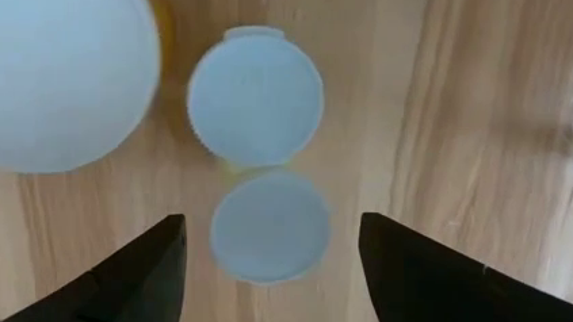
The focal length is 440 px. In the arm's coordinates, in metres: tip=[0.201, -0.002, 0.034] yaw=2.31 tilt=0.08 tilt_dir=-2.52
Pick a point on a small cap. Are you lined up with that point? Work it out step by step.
Small cap: at (271, 218)
Where the gripper would land: (282, 230)
Error right in the picture: about -0.005 m
Error up in the picture: about 0.010 m
Picture right, in the arm's axes = (cos(yaw), sin(yaw)) = (cos(2.31), sin(2.31)) = (-0.674, 0.739)
Picture up, in the arm's axes = (-sin(yaw), cos(yaw)) = (-0.739, -0.674)
Move = error right * picture right + error up * picture up = -0.005 * (-0.674, 0.739) + 0.010 * (-0.739, -0.674) = (-0.004, -0.010) m
New position = tip + move = (0.201, -0.002) + (-0.004, -0.010) = (0.197, -0.012) m
Length of the move = sqrt((-0.004)^2 + (-0.010)^2) = 0.011 m
Lined up (within 0.02 m)? 0.011 < 0.02, so yes
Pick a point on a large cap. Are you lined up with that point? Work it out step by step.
Large cap: at (23, 33)
Where the gripper would land: (282, 230)
Error right in the picture: about -0.047 m
Error up in the picture: about 0.047 m
Picture right, in the arm's axes = (cos(yaw), sin(yaw)) = (cos(2.31), sin(2.31)) = (-0.674, 0.739)
Picture up, in the arm's axes = (-sin(yaw), cos(yaw)) = (-0.739, -0.674)
Move = error right * picture right + error up * picture up = -0.047 * (-0.674, 0.739) + 0.047 * (-0.739, -0.674) = (-0.003, -0.066) m
New position = tip + move = (0.201, -0.002) + (-0.003, -0.066) = (0.198, -0.068) m
Length of the move = sqrt((-0.003)^2 + (-0.066)^2) = 0.066 m
Lined up (within 0.02 m)? 0.066 >= 0.02, so no
